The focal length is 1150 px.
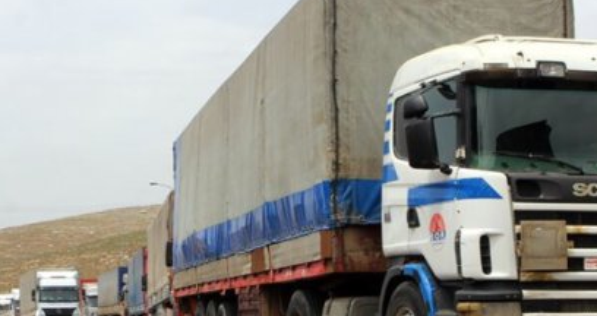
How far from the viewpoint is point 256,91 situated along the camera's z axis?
15885mm

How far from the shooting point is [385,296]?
10939 millimetres

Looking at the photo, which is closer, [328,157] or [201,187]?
[328,157]

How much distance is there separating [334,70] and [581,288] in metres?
3.88

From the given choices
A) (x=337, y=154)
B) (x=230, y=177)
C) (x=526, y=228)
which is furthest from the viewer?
(x=230, y=177)

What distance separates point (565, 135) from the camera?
31.9 ft

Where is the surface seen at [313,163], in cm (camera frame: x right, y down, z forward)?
(17, 6, 1263)

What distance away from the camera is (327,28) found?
12.1 meters

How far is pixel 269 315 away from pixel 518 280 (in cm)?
628

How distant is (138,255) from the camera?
45483 millimetres

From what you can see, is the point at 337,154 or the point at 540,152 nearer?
the point at 540,152

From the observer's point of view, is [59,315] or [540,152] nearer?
[540,152]

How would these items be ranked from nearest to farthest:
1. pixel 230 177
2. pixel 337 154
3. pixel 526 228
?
pixel 526 228, pixel 337 154, pixel 230 177

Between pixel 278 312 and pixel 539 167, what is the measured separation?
20.7 ft

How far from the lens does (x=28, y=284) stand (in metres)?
63.0

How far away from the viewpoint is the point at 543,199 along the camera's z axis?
9363mm

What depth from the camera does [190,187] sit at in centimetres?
2215

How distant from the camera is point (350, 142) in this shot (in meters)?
12.1

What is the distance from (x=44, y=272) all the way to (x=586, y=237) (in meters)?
53.3

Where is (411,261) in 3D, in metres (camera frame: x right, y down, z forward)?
(1.03, 0.94, 10.46)

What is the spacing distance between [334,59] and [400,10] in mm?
893

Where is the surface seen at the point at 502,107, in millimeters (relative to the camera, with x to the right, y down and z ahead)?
(1721, -426, 9726)

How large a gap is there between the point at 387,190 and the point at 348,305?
5.68 feet
